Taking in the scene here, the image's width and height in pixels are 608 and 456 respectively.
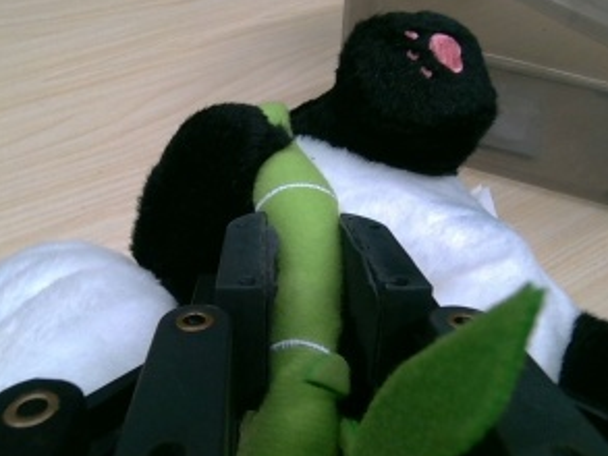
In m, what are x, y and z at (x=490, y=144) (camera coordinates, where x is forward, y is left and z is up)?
(0.284, -0.113, 0.051)

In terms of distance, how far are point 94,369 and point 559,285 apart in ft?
0.750

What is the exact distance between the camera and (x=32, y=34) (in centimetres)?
33.2

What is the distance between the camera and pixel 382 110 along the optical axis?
4.85 inches

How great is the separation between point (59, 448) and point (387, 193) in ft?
0.312

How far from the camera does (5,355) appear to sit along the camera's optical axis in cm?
7.2

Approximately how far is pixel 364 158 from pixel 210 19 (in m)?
0.289

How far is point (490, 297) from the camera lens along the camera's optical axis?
0.095 meters

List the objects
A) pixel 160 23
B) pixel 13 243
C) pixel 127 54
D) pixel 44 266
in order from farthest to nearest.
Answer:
pixel 160 23 > pixel 127 54 > pixel 13 243 > pixel 44 266

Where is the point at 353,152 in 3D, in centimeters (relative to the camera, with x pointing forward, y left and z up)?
(13.5, -1.4, 2.2)

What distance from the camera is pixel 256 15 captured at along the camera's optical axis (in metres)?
0.370

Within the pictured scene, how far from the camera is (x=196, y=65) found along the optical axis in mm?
321

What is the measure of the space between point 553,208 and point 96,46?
0.328 m

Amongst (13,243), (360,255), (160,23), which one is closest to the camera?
(360,255)

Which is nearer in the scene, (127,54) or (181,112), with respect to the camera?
(181,112)

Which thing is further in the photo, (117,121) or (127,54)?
(127,54)

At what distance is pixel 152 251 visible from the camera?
0.119 meters

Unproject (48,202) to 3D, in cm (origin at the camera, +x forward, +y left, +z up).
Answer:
(23.5, 14.0, 1.4)

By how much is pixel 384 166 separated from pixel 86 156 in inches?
7.84

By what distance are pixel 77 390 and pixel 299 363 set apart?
0.113ft

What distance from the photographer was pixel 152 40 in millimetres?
338

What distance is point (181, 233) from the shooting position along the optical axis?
0.369 feet

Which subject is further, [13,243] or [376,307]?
[13,243]
